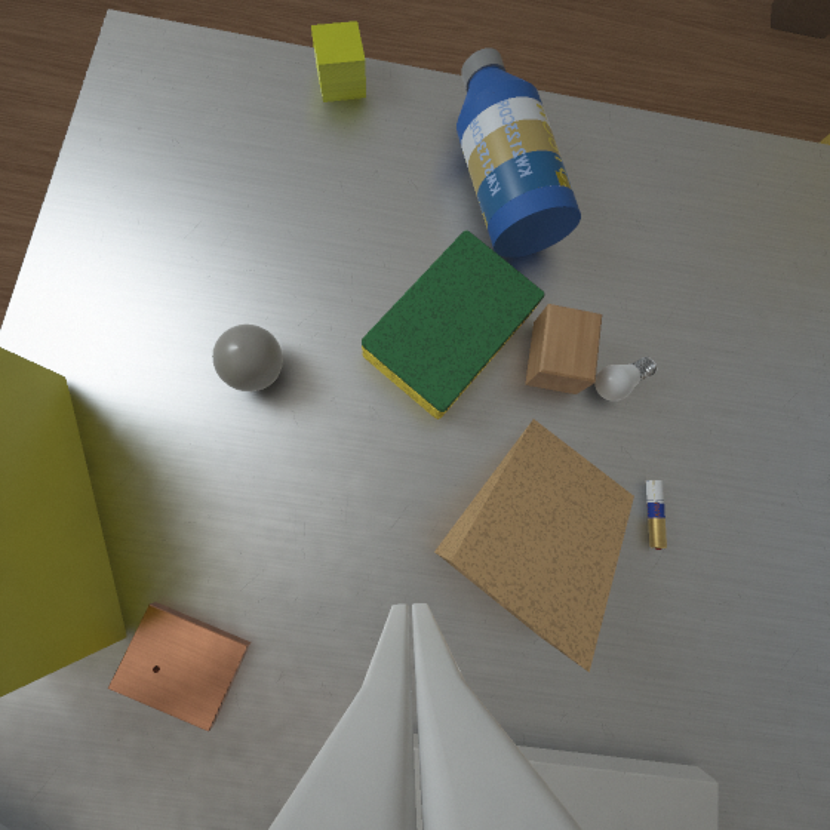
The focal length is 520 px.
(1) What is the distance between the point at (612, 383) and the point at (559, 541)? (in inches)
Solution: 4.5 inches
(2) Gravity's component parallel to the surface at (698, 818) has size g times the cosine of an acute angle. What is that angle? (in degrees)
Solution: 90°
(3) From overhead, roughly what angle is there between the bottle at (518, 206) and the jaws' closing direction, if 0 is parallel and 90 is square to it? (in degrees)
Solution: 78°
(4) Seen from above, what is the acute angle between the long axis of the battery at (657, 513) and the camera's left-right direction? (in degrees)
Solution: 88°
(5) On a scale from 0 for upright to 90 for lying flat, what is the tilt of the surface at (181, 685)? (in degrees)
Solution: 90°
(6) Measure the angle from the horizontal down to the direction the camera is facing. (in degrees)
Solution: 78°
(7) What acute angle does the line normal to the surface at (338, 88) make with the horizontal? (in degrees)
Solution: 0°
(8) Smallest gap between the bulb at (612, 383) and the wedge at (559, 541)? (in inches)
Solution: 1.6 inches
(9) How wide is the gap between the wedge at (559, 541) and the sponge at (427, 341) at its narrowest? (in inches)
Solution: 1.9 inches
